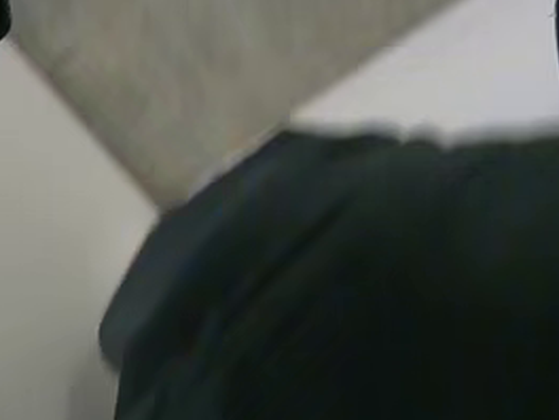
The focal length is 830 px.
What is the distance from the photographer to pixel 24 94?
1.835 ft

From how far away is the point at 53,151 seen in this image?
0.550m

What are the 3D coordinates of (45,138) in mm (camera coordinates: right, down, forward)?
(-155, -47, 549)

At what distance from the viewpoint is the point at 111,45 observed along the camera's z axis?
0.619m

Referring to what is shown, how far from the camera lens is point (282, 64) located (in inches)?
24.94

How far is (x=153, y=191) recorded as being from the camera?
65.8 centimetres

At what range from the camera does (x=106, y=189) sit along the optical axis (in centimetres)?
58.6

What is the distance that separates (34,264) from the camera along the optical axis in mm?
463

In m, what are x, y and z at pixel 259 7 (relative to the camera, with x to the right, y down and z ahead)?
(-0.015, -0.144, 0.612)

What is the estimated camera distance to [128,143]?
0.653m

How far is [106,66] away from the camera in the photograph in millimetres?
627
